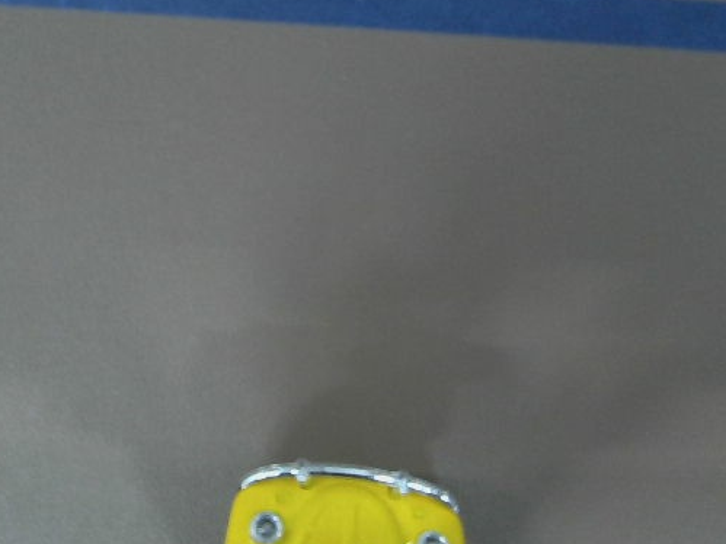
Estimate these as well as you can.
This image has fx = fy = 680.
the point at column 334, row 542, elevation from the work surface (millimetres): 33
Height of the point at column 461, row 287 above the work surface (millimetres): 0
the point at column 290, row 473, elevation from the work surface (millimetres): 22
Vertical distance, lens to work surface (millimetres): 144
